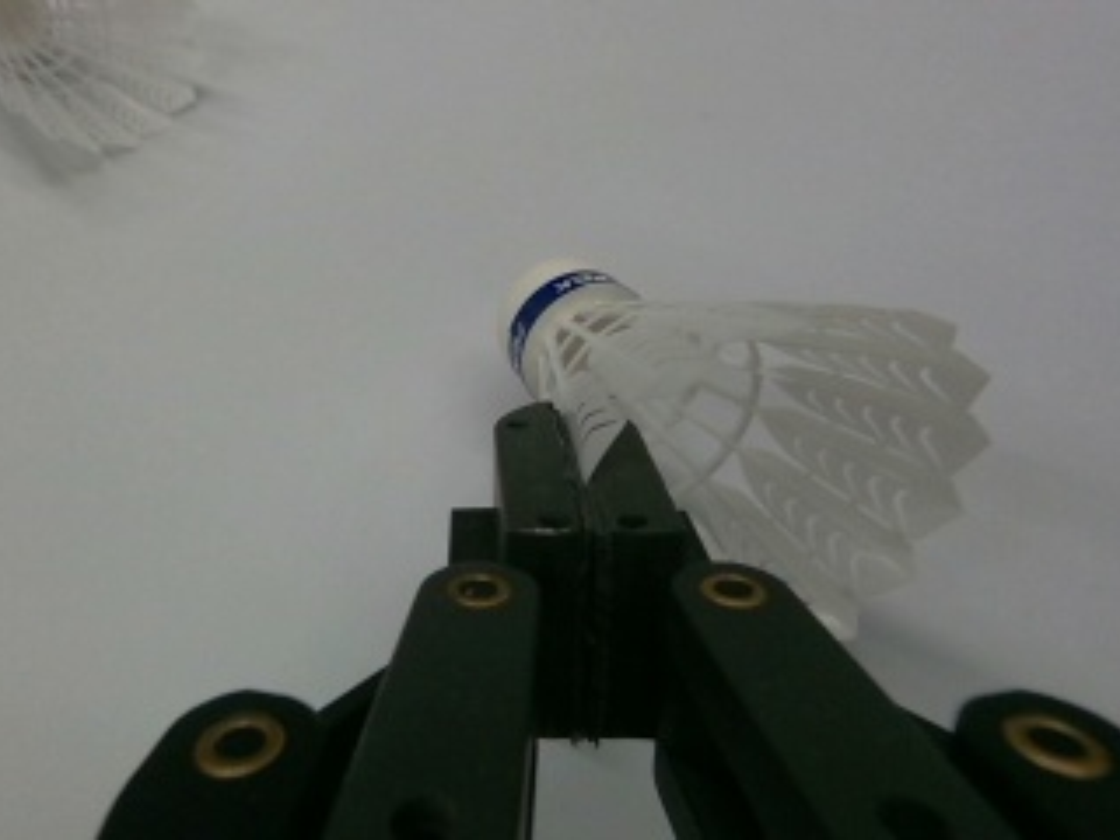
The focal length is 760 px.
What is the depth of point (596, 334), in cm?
12.3
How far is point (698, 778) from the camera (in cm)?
6.6
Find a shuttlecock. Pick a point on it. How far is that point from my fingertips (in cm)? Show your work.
Where the fingertips would meet: at (552, 463), depth ≈ 11.2 cm
Shuttlecock: at (733, 435), depth ≈ 12.3 cm
Forward = object depth - fingertip depth = 12.3 - 11.2 = 1.1 cm
Right of the fingertips ≈ 3.0 cm
Down from the fingertips ≈ -0.4 cm
Distance = √(forward² + right² + down²) = √(1.1² + 3.0² + (-0.4)²) = 3.2 cm
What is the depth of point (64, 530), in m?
0.154
